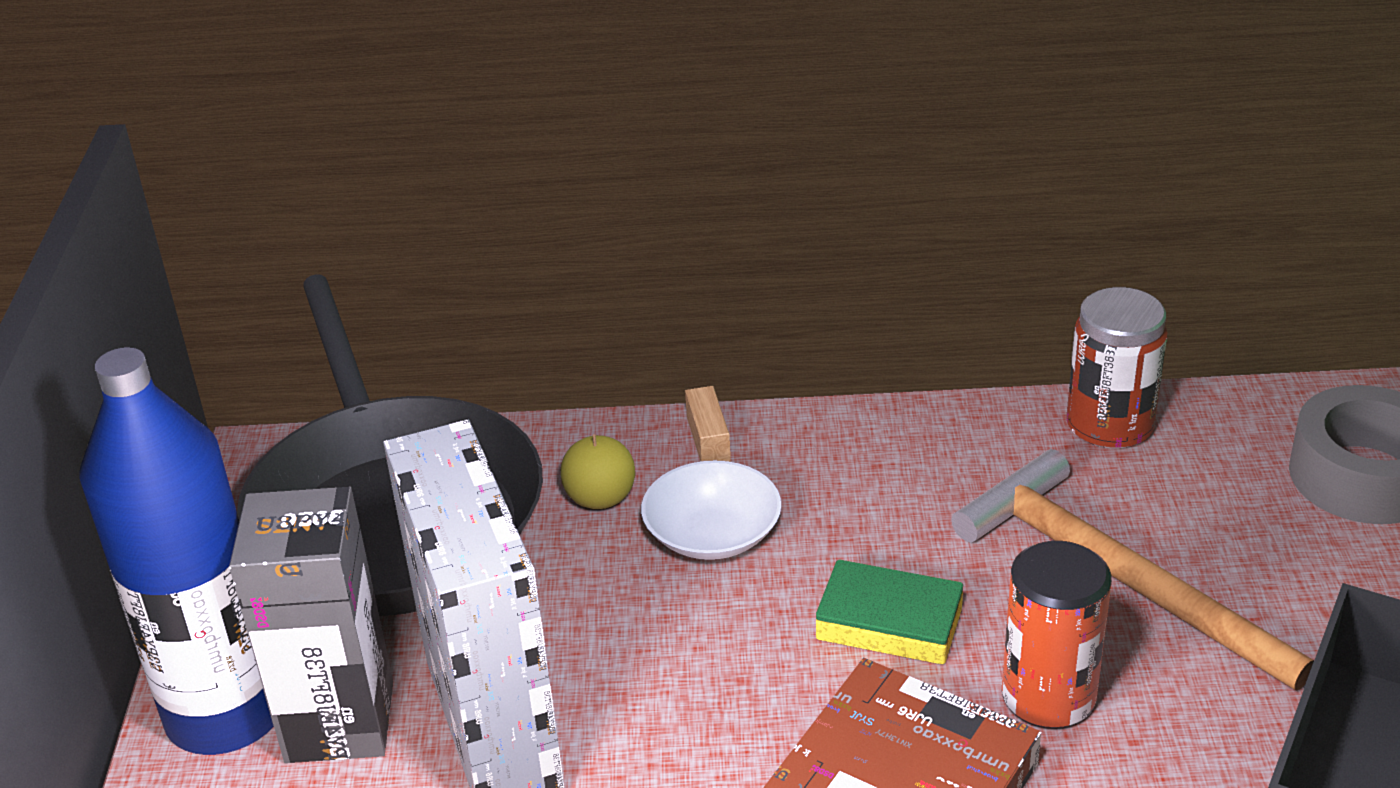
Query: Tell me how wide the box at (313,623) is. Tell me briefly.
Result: Roughly 0.3ft.
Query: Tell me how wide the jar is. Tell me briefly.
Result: Roughly 0.2ft.
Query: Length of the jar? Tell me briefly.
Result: Estimated 0.4ft.
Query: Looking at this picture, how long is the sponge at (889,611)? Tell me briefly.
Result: around 0.3ft
